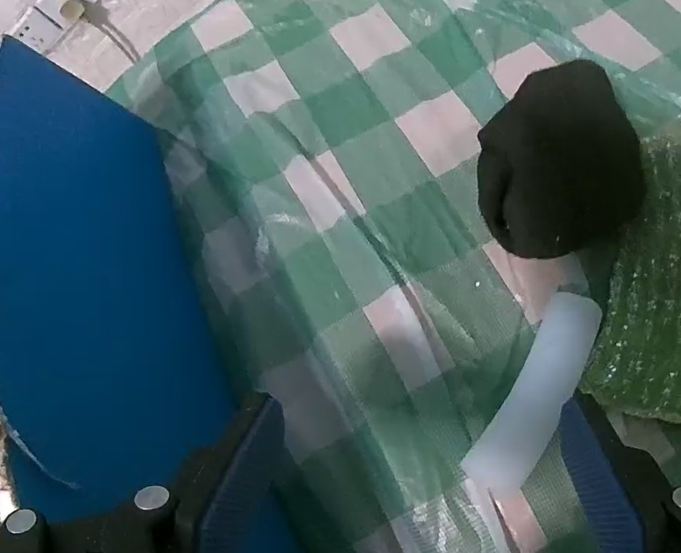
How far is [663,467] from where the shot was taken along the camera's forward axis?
4.93 inches

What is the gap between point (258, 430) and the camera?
10.1cm

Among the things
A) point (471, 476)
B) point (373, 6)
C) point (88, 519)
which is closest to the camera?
point (88, 519)

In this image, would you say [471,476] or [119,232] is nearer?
[471,476]

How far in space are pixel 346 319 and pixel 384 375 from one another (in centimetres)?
2.4

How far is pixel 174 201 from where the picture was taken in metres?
0.232

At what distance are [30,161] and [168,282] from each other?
77 mm

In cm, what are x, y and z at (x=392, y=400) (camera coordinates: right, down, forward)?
(1.7, 4.2, 15.9)

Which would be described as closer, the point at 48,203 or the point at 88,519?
the point at 88,519

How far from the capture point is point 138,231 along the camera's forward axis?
0.195 meters

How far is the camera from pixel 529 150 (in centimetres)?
13.6

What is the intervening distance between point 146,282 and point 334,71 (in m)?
0.127

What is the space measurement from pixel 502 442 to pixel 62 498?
123mm

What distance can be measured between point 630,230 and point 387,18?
0.153m

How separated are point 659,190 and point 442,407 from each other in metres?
0.106

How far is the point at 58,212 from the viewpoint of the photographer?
0.500 feet

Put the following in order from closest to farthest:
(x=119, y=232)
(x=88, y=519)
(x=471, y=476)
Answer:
1. (x=88, y=519)
2. (x=471, y=476)
3. (x=119, y=232)

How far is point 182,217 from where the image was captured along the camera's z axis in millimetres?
225

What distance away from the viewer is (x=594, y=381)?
0.139 meters

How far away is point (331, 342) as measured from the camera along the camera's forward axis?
0.173 metres

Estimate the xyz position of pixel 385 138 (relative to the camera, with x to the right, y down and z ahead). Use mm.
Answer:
(18, -57, 197)

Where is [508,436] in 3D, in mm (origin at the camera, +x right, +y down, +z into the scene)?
(49, 49, 135)

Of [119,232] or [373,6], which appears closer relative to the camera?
[119,232]
